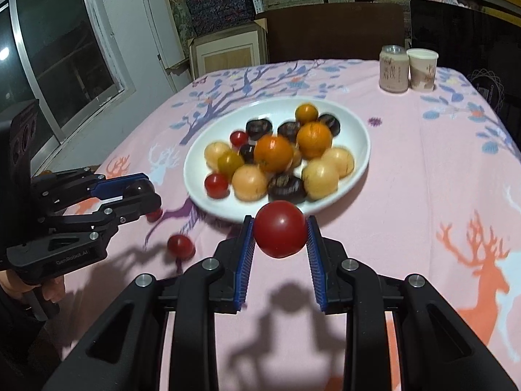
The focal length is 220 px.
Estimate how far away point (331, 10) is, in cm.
103.3
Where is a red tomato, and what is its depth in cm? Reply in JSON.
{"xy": [280, 234], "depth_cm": 10.5}
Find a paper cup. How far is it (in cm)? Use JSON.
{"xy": [422, 69], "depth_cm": 36.0}
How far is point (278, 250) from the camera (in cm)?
10.6
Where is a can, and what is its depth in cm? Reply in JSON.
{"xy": [393, 73], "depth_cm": 38.7}
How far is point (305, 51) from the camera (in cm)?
123.5
